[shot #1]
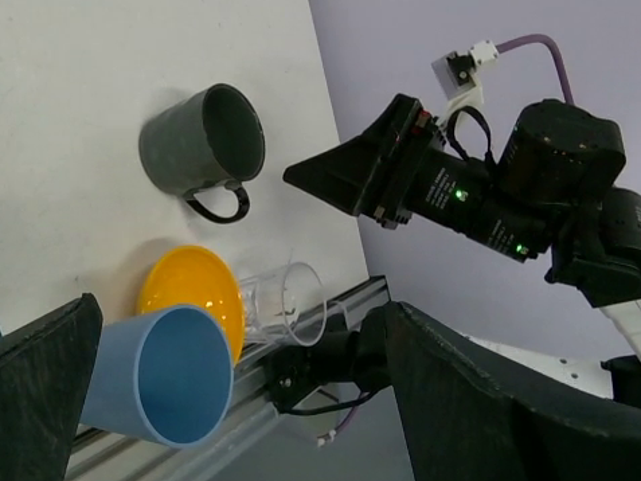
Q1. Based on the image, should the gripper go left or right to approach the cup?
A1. left

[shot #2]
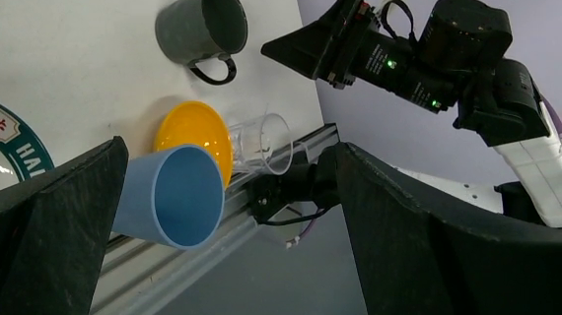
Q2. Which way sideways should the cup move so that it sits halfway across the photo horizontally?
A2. right

